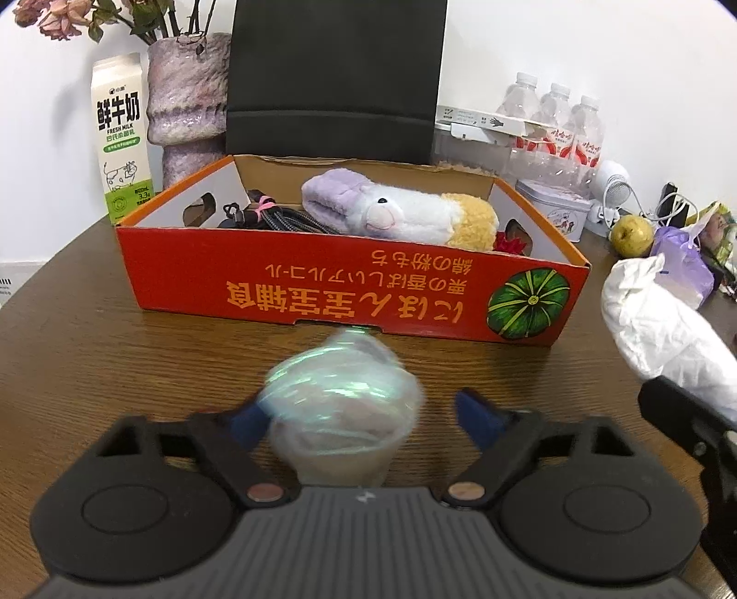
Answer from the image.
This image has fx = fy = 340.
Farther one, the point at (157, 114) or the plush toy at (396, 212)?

The point at (157, 114).

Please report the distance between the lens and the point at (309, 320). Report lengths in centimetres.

23.0 cm.

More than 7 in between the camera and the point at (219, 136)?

Yes.

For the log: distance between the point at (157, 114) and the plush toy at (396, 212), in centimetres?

34.9 cm.

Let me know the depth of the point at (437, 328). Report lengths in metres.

0.225 m.

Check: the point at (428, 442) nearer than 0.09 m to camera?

No.

